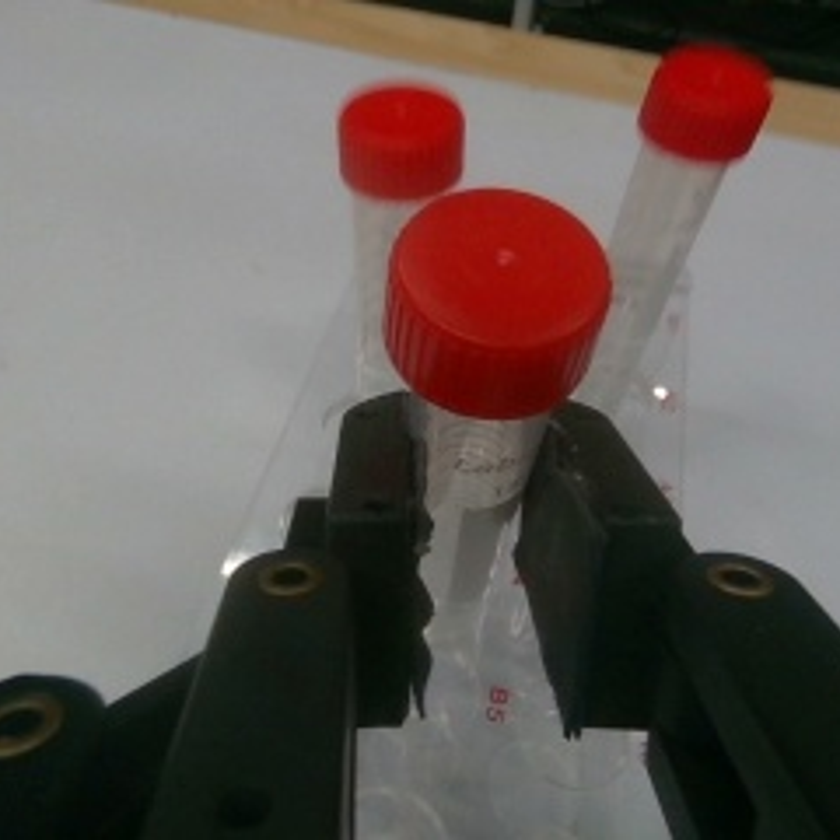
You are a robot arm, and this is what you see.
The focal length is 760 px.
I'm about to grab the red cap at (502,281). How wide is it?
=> 0.7 in
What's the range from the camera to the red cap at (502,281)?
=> 2.6 in
